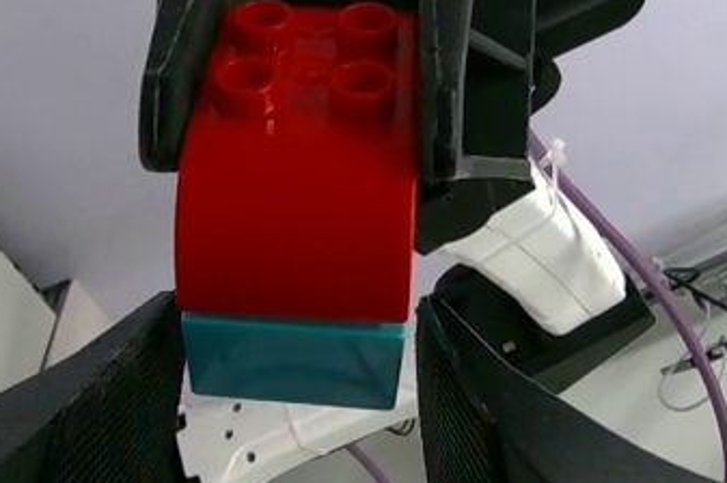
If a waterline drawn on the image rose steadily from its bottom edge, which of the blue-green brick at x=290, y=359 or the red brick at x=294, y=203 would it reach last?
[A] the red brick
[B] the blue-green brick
A
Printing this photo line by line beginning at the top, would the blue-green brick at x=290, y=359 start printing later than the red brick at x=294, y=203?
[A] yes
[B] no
A
